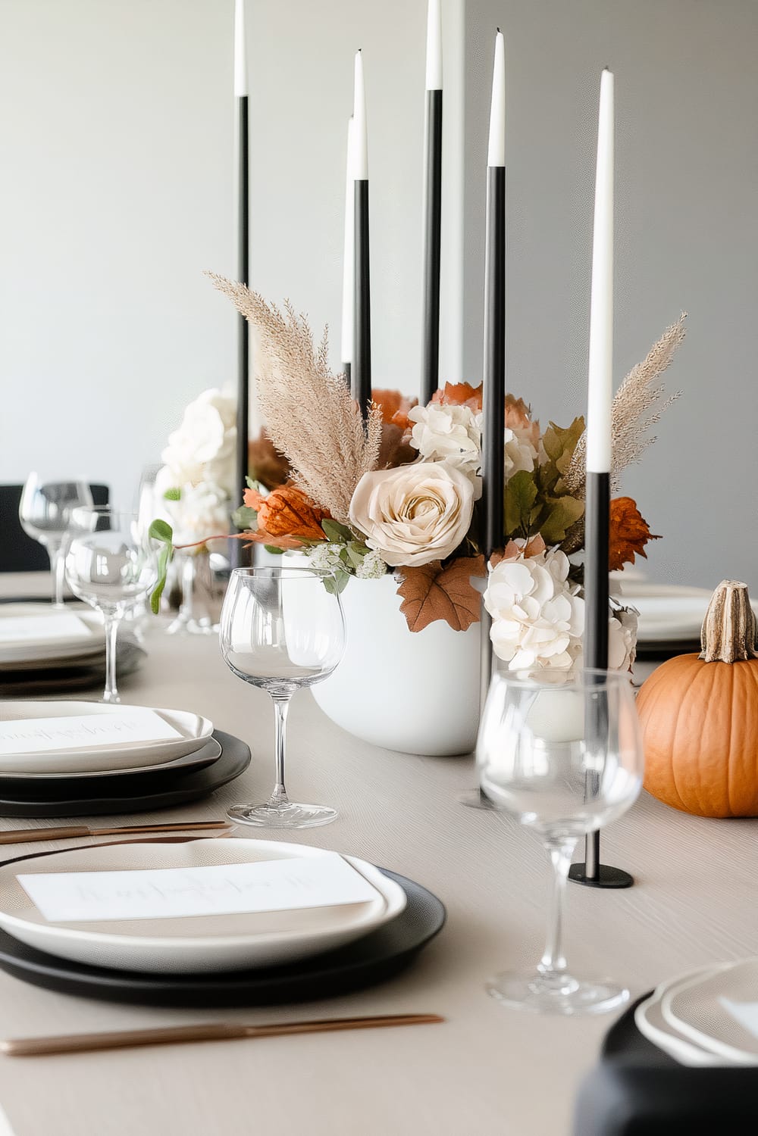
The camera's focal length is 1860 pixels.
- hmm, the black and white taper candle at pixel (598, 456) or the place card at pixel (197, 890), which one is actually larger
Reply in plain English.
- The bigger of the two, the black and white taper candle at pixel (598, 456) or the place card at pixel (197, 890), is the black and white taper candle.
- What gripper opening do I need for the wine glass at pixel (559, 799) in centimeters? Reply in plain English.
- From the image, the width of the wine glass at pixel (559, 799) is estimated at 8.0 cm.
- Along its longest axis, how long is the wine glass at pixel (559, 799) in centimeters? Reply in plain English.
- The span of the wine glass at pixel (559, 799) along its longest direction is 18.5 cm.
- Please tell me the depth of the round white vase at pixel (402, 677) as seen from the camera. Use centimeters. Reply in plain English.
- The distance from the camera to the round white vase at pixel (402, 677) is 148.7 cm.
